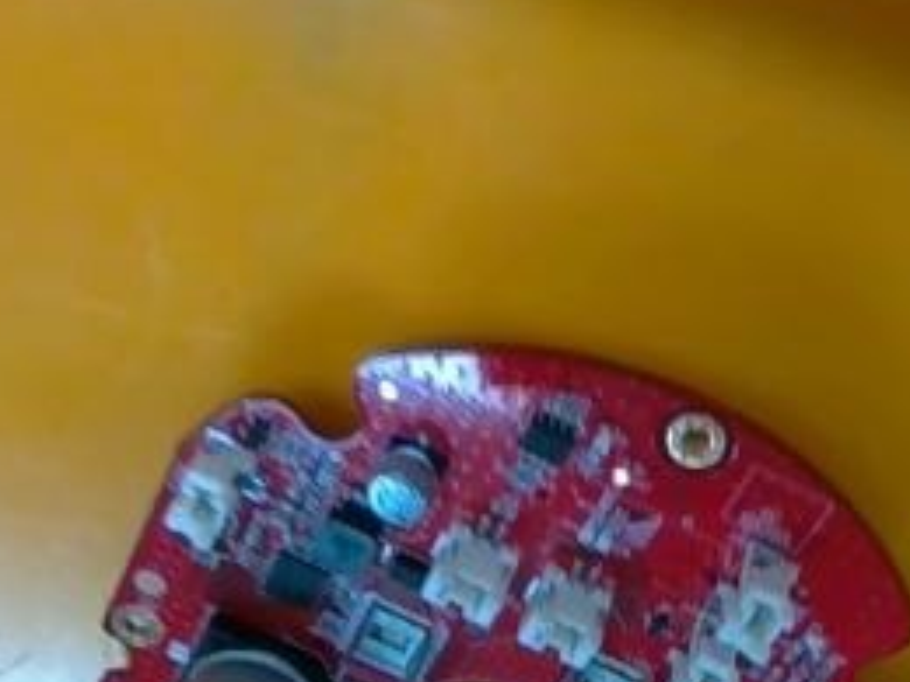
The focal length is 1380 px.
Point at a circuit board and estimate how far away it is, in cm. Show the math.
Location: (677, 603)
Edges: (121, 645), (880, 658)
Apparent size = √((880 − 121)² + (658 − 645)²) = 759 px
Physical size ≈ 8.7 cm
Distance = focal length × physical size / apparent size = 1380 × 8.7 / 759 = 15.8 cm
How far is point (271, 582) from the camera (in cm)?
15.1
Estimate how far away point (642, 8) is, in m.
0.14
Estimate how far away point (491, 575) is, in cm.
14.3
